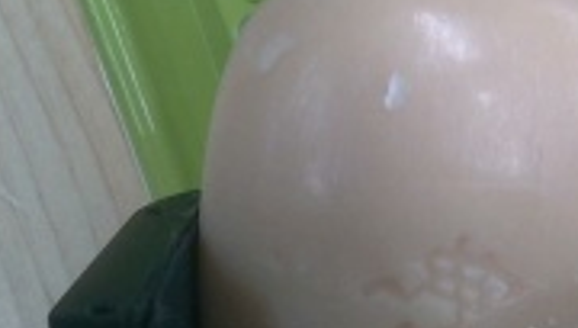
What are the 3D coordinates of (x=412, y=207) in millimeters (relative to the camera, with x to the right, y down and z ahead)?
(13, 5, 72)

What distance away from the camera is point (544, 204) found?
72 mm

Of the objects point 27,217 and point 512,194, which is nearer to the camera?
point 512,194

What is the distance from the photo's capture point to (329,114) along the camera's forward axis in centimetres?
7.4

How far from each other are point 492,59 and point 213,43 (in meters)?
0.100

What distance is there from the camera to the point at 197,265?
8.9cm

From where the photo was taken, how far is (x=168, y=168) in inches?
5.39

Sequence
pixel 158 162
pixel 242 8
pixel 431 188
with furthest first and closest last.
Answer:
pixel 242 8 > pixel 158 162 > pixel 431 188

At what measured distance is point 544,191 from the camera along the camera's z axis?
7.2 cm

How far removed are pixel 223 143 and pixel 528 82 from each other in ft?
0.116

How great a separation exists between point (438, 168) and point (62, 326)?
4.0 cm

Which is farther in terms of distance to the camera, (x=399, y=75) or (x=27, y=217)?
(x=27, y=217)

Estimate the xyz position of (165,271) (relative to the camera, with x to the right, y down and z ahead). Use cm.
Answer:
(-1.3, 1.2, 7.8)

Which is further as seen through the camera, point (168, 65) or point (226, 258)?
point (168, 65)

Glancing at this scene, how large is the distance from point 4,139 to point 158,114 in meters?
0.055

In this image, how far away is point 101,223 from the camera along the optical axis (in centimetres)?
17.4

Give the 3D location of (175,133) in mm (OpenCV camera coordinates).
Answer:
(-22, -6, 142)

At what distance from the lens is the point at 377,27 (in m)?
0.074

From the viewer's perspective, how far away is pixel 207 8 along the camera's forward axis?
0.163m

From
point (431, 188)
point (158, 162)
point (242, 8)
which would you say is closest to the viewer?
point (431, 188)

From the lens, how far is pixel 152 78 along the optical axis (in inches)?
5.52
